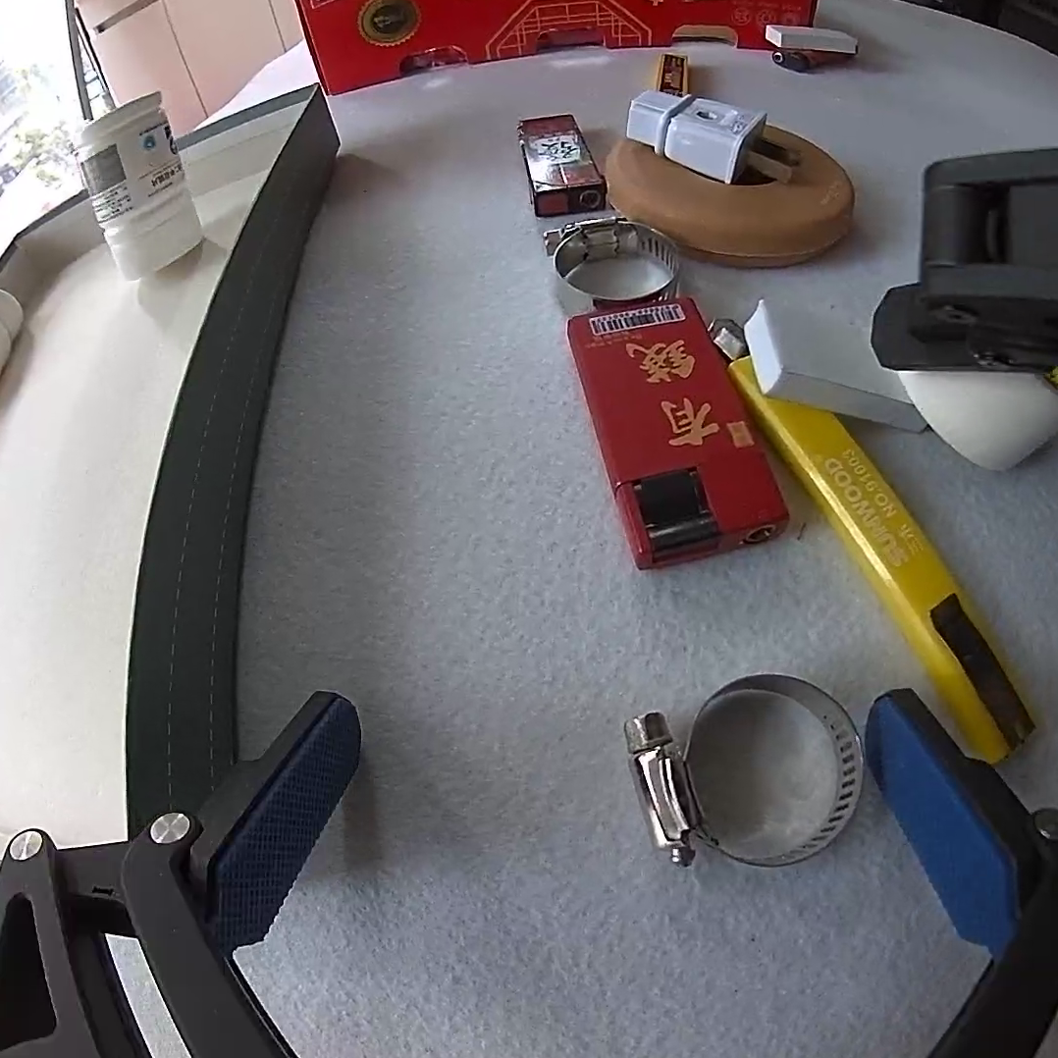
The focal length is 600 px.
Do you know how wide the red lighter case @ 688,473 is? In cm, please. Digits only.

3

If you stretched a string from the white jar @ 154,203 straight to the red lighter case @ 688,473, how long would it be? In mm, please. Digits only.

208

